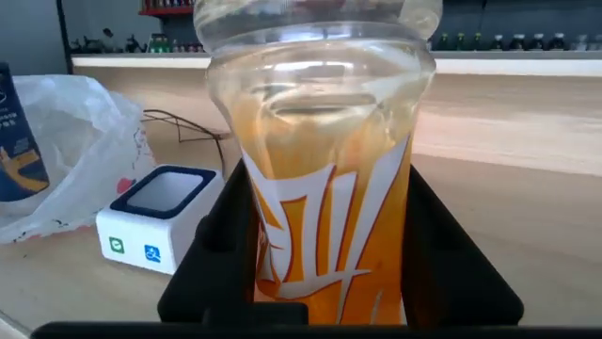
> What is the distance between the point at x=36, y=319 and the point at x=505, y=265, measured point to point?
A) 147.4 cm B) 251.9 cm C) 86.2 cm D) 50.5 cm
D
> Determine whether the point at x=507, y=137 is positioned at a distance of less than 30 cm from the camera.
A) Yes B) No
B
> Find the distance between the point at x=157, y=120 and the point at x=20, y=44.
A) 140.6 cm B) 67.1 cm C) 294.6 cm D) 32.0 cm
D
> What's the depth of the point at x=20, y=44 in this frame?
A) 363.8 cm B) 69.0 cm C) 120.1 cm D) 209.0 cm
B
